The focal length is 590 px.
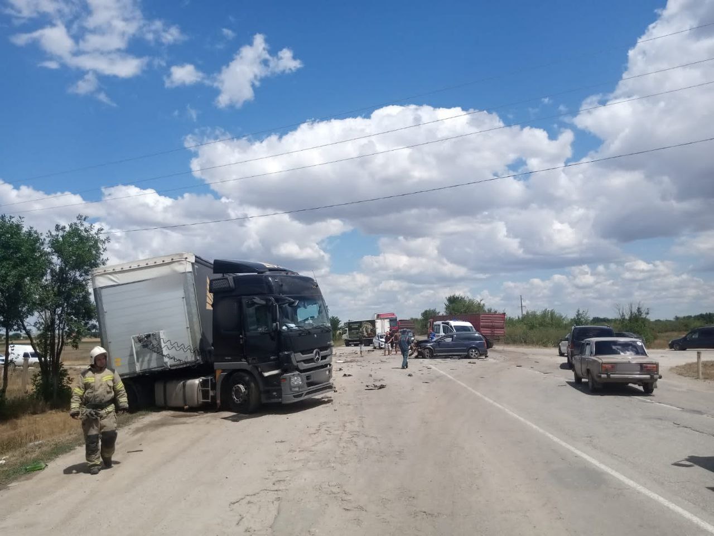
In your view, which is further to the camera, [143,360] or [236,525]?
[143,360]

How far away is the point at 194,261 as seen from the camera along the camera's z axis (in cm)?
1502

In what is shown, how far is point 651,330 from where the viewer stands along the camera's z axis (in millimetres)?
53156

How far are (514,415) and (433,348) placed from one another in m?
22.4

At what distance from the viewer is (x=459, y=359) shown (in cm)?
3397

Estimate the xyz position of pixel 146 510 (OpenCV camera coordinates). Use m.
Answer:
(-2.33, 2.69, 6.56)

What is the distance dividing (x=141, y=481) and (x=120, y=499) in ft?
2.78

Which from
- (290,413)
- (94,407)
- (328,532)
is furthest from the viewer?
(290,413)

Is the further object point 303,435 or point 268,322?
point 268,322

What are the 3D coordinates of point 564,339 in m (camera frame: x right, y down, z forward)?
(13.01, 4.48, 37.09)

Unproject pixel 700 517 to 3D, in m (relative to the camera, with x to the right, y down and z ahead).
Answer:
(3.39, 2.46, 5.82)

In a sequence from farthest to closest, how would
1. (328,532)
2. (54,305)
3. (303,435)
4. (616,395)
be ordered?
(54,305) → (616,395) → (303,435) → (328,532)

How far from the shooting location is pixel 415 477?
7613 mm

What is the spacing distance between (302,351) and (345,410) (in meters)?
1.73

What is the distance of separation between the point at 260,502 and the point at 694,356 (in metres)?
36.2

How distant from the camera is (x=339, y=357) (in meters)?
40.8

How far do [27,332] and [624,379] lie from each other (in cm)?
1829

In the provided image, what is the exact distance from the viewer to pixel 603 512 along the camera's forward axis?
19.8ft

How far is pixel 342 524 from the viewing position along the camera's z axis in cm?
586

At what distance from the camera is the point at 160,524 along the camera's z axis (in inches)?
239

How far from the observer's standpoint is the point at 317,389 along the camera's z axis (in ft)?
48.5

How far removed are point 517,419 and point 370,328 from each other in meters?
47.1

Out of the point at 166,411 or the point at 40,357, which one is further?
the point at 40,357
